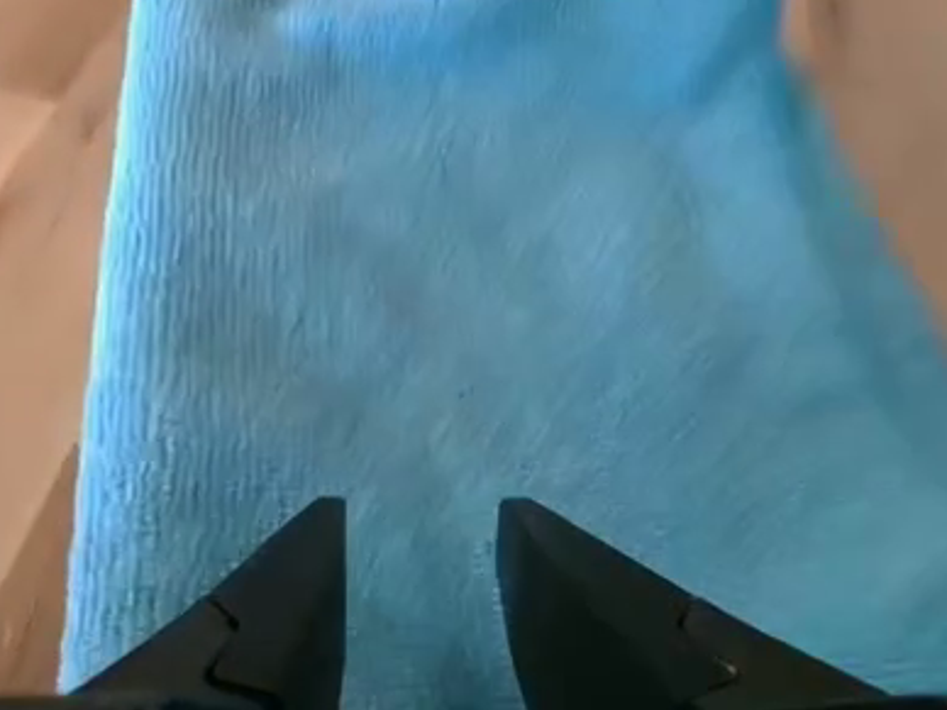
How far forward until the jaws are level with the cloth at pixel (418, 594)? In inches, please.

~0.6 inches

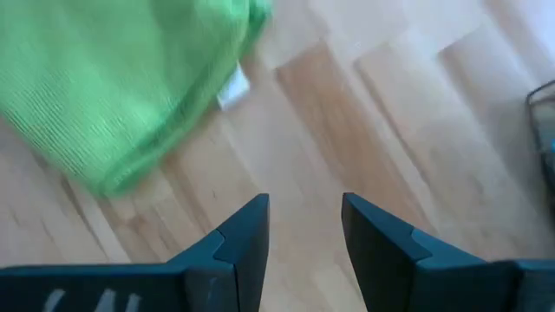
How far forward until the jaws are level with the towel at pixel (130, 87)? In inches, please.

~3.2 inches

